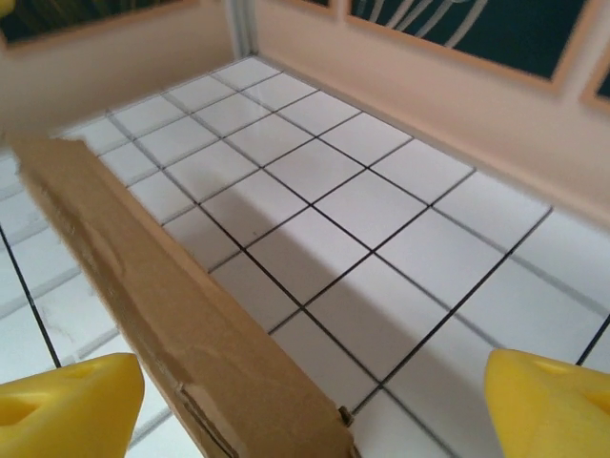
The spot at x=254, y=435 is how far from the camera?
~128mm

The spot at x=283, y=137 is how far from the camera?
~554mm

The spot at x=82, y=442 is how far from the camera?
~71mm

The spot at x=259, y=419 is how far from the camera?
~133mm

